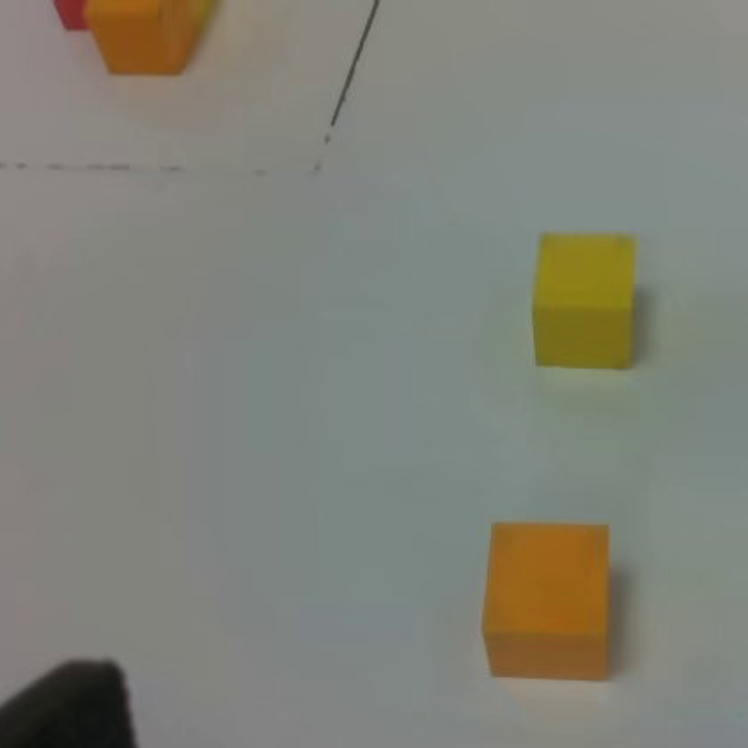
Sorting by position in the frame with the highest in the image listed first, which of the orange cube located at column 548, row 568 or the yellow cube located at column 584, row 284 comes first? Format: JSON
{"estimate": "the yellow cube"}
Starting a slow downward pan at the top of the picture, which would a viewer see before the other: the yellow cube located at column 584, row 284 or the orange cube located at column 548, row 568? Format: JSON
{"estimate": "the yellow cube"}
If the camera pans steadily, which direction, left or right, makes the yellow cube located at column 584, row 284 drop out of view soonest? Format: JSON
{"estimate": "left"}
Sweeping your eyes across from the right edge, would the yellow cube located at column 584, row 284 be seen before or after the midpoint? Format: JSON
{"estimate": "before"}
